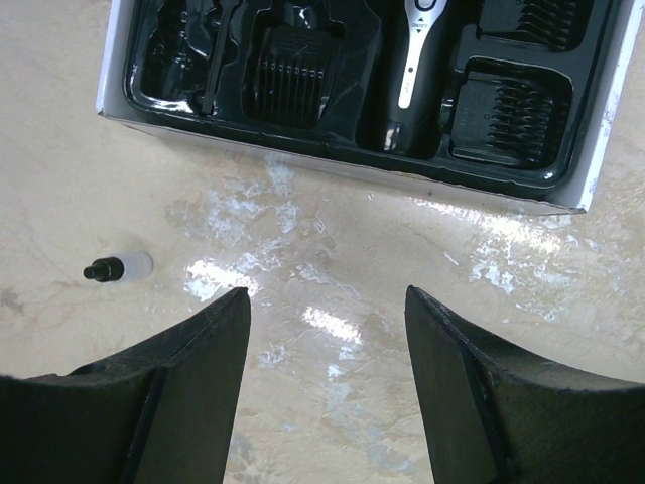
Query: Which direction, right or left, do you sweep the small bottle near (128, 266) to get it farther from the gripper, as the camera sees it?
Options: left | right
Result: left
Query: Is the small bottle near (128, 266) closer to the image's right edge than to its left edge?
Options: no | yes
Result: no
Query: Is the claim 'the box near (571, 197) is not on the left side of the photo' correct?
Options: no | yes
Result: yes
